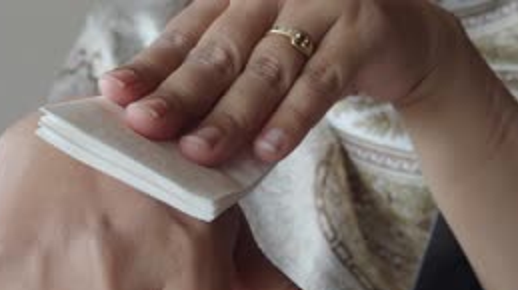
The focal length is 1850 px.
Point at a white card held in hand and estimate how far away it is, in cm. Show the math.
Pixel: (147, 159)
Edges: (43, 117), (245, 195)
Span in the image = √((245 − 43)² + (195 − 117)²) = 217 px
Physical span ≈ 6.8 cm
Depth = focal length × physical span / span in the image = 1850 × 6.8 / 217 = 58.0 cm
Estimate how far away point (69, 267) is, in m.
0.618
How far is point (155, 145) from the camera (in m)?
0.592
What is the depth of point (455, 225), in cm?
75.6
